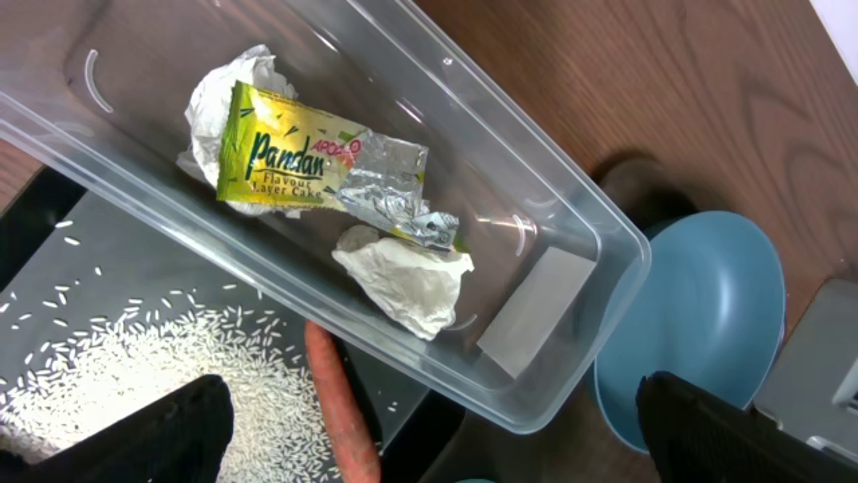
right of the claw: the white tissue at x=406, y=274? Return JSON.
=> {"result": false}
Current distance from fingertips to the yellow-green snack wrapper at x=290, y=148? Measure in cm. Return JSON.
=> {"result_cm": 16.8}
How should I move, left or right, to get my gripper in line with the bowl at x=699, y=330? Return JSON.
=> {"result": "right"}
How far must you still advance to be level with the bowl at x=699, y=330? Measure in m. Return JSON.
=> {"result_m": 0.257}
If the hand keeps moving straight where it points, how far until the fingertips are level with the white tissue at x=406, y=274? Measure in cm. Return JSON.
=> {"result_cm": 15.6}
